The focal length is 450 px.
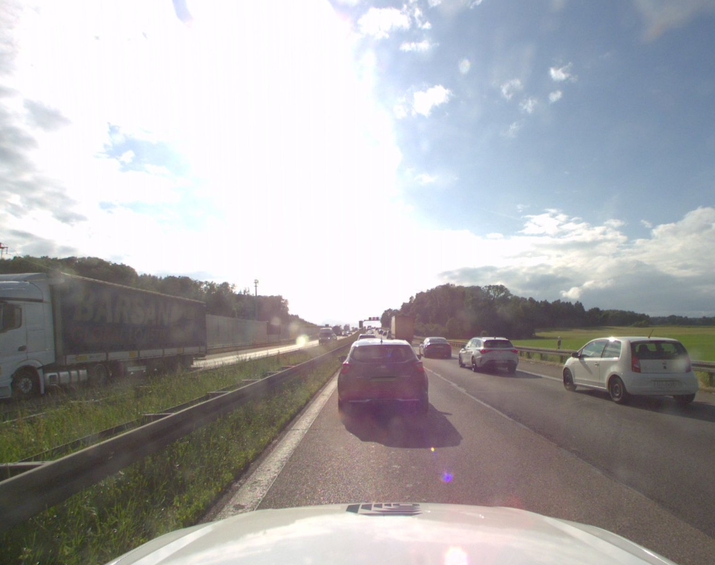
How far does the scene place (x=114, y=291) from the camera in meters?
18.8

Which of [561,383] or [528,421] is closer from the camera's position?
[528,421]

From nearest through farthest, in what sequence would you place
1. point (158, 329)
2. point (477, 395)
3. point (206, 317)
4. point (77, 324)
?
point (477, 395) → point (77, 324) → point (158, 329) → point (206, 317)

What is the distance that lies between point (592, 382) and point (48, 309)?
52.5 ft

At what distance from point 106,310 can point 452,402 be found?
14.5 metres

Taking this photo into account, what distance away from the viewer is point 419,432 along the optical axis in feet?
22.2

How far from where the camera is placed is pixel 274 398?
28.9ft

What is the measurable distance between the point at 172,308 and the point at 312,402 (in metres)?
16.4

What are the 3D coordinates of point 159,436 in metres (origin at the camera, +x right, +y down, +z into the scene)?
(-1.99, 1.53, 4.47)

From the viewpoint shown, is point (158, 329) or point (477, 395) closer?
point (477, 395)

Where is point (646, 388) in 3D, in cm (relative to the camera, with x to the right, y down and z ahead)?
(597, 215, 882)

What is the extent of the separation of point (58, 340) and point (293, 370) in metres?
8.71

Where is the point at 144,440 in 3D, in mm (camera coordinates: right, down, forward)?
(-2026, 1494, 4236)

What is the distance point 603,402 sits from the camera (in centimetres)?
936

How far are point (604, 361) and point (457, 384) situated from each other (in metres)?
4.56

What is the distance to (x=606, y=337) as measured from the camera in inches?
407

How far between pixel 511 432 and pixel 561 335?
683 inches

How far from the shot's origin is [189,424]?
505 centimetres

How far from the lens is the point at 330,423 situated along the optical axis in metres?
7.62

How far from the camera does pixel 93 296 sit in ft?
56.3

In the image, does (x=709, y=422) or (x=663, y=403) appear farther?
(x=663, y=403)

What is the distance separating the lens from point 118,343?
18476 mm

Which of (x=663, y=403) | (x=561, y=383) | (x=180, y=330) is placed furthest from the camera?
(x=180, y=330)
